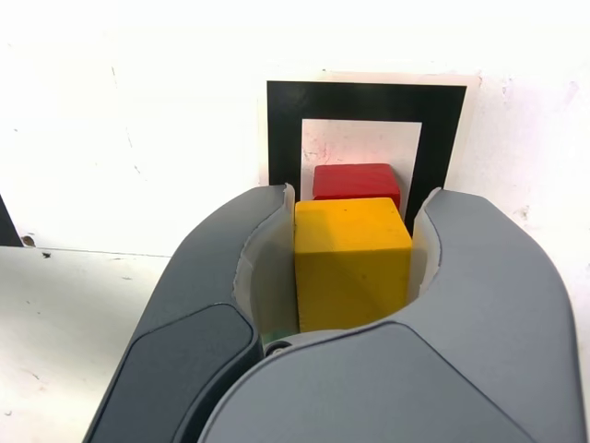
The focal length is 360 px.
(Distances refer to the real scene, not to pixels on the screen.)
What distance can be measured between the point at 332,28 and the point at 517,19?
0.08 metres

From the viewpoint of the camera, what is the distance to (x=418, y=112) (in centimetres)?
18.0

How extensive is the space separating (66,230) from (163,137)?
98 mm

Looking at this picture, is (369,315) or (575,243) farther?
(575,243)

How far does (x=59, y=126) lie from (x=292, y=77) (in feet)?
0.44

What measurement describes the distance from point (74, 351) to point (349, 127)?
10.97 inches

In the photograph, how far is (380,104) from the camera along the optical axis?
179 millimetres

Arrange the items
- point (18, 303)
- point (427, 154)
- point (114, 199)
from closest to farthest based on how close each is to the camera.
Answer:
point (427, 154) → point (114, 199) → point (18, 303)

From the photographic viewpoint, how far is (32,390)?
1.055ft

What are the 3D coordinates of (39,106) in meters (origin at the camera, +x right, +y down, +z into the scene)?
(-0.138, -0.063, 0.194)

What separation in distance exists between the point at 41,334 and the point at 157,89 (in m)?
0.23

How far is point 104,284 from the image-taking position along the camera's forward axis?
0.828 ft

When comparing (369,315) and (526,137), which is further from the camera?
(526,137)

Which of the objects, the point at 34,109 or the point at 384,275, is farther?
the point at 34,109

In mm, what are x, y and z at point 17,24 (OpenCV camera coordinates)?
(-134, -96, 175)

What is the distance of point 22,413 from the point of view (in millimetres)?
341

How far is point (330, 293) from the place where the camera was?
128mm

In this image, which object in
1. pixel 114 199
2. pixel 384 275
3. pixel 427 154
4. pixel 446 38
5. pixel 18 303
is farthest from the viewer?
pixel 18 303

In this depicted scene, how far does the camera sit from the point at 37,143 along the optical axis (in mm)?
204

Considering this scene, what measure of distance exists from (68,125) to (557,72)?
25.0 centimetres

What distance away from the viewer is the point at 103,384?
1.012ft

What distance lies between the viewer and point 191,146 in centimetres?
19.8

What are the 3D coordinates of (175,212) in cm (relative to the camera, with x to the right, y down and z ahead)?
(-7.1, -0.6, 21.9)
